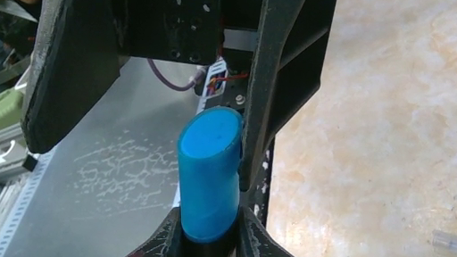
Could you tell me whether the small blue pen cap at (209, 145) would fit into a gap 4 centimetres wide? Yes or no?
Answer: yes
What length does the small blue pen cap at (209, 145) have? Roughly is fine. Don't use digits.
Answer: four centimetres
